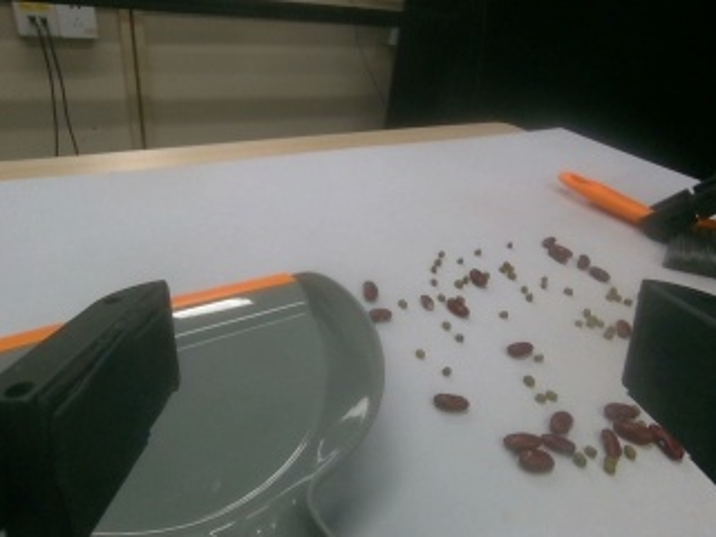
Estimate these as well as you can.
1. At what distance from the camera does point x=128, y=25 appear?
1256 millimeters.
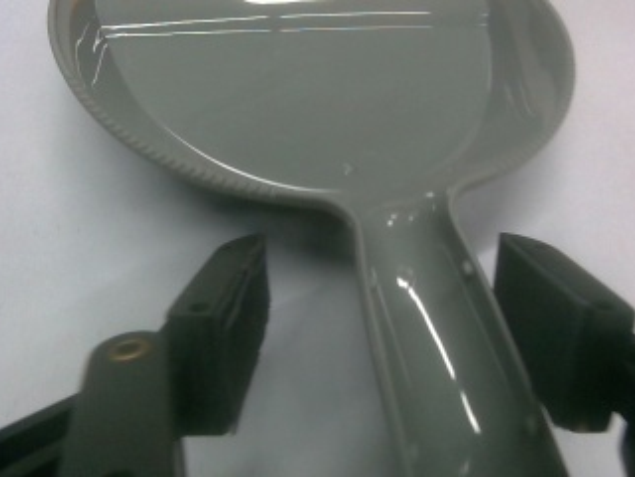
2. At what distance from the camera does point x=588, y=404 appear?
69 millimeters.
